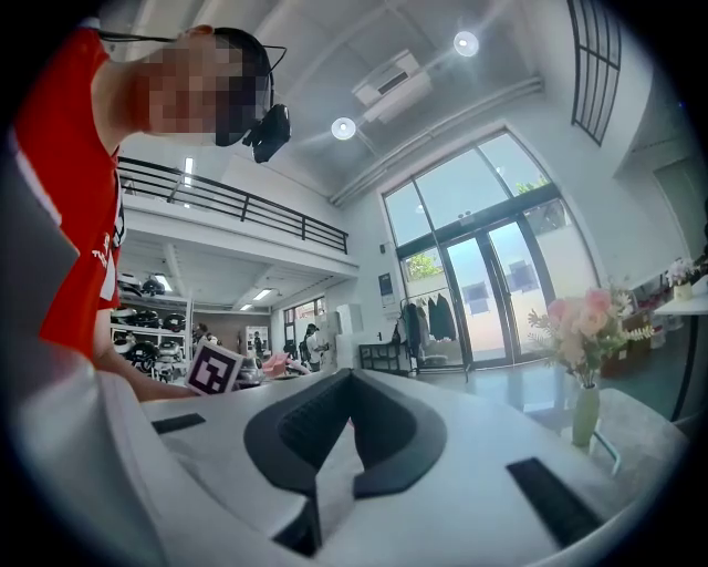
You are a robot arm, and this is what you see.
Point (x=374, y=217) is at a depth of 3.7 meters.
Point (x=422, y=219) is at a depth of 3.1 meters.
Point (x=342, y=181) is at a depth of 4.1 meters.
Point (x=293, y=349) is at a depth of 5.1 meters.
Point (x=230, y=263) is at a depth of 2.7 meters.
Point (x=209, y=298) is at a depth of 4.3 meters.
